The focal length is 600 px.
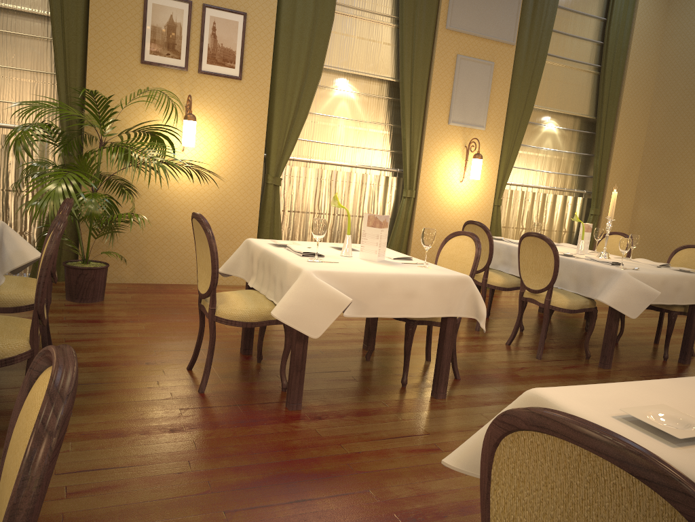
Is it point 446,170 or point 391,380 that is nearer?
point 391,380

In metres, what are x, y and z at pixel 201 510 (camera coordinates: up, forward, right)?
(-0.90, 2.17, -0.53)

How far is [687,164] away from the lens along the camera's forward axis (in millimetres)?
7624

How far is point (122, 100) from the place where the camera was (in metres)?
5.38

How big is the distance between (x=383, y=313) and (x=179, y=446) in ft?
4.00

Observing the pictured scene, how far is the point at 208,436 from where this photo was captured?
108 inches

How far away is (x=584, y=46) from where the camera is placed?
25.1 ft

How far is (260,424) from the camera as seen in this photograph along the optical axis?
294cm

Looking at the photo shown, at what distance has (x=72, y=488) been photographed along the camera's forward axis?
7.29ft

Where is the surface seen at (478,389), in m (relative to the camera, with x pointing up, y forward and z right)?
(-0.81, 3.78, 0.82)

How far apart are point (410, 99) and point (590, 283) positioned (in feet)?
9.86

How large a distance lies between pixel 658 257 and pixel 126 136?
22.0 ft

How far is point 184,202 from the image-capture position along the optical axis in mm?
5766

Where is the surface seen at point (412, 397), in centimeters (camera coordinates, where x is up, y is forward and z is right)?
(-80, 352, 38)

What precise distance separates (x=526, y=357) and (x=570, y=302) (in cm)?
54

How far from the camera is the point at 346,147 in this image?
662cm

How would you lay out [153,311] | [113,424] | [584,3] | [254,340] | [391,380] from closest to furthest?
[113,424], [391,380], [254,340], [153,311], [584,3]

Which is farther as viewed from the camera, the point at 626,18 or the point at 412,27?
the point at 626,18

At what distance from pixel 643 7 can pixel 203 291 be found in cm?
728

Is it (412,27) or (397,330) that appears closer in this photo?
(397,330)

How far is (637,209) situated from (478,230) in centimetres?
414

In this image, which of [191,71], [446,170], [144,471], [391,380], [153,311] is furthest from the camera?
[446,170]

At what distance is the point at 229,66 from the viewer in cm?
570
